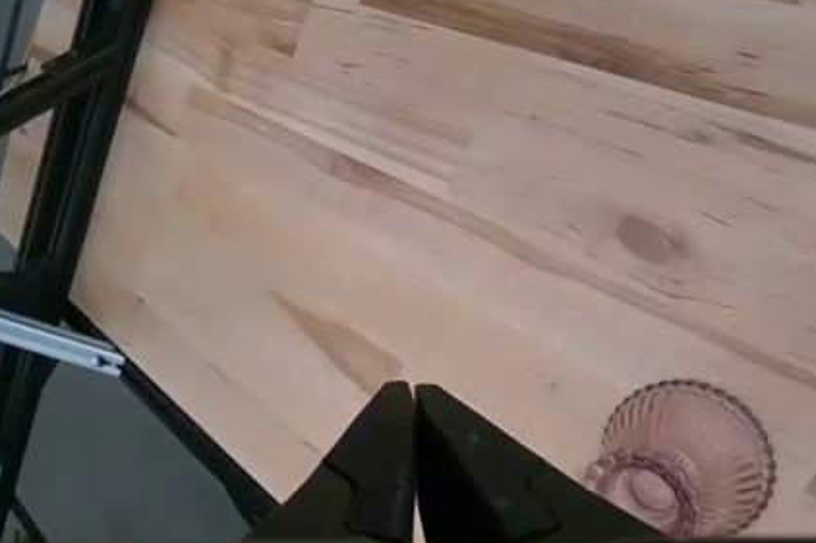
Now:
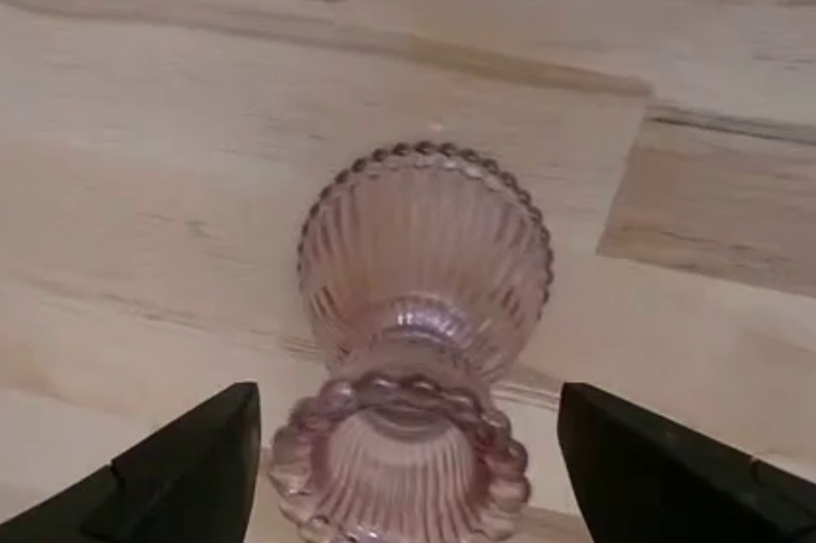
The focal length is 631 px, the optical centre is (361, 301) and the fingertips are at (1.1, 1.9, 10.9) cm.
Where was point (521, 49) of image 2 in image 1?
[780, 353]
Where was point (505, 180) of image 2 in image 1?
[752, 421]
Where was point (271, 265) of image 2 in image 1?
[589, 423]
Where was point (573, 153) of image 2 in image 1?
[801, 422]
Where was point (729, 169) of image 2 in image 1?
out of view
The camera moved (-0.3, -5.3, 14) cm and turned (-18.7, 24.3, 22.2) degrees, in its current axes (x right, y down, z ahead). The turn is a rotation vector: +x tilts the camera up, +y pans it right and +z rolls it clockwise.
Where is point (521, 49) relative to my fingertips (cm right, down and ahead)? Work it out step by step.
In image 1: (780, 353)
Lens distortion: too large to triangulate
Depth ≈ 14.9 cm
Right of the camera = (x - centre x) * depth / focal length = (521 - 361) * 14.9 / 631 = 3.8 cm
Down from the camera = (y - centre y) * depth / focal length = (49 - 301) * 14.9 / 631 = -6.0 cm
Offset = (right, down, depth) - fingertips = (3.8, -6.0, 14.9) - (1.1, 1.9, 10.9) = (2.7, -7.9, 4.0) cm
Between the fingers? no
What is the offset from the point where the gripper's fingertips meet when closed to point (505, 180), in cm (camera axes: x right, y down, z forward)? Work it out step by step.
In image 1: (752, 421)
Lens distortion: too large to triangulate
Depth ≈ 16.0 cm
Right of the camera = (x - centre x) * depth / focal length = (505 - 361) * 16.0 / 631 = 3.7 cm
Down from the camera = (y - centre y) * depth / focal length = (180 - 301) * 16.0 / 631 = -3.1 cm
Offset = (right, down, depth) - fingertips = (3.7, -3.1, 16.0) - (1.1, 1.9, 10.9) = (2.6, -5.0, 5.1) cm
Between the fingers? no
